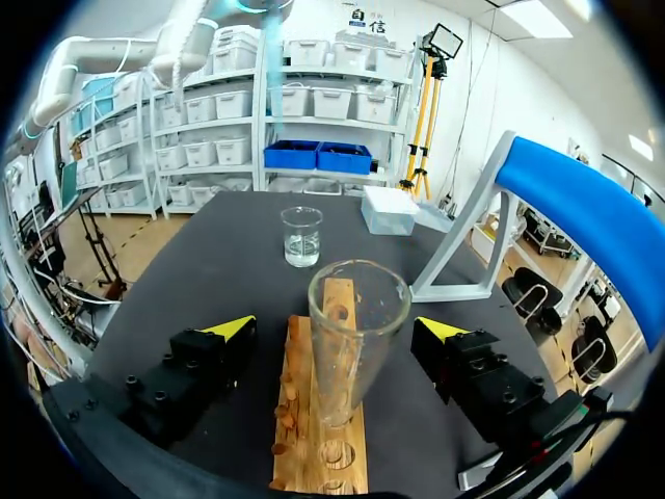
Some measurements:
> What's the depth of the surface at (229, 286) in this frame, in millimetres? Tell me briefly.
Roughly 304mm from the viewpoint.
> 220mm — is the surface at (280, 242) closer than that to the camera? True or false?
False.
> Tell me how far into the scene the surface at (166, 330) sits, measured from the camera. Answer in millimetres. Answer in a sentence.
The surface at (166, 330) sits about 214mm away.
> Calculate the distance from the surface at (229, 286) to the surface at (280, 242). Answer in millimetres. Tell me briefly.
Close to 141mm.
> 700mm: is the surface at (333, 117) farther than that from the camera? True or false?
True.
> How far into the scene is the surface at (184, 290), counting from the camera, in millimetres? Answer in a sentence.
The depth is 278mm.
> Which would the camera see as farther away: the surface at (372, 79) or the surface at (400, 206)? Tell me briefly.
Farther: the surface at (372, 79)
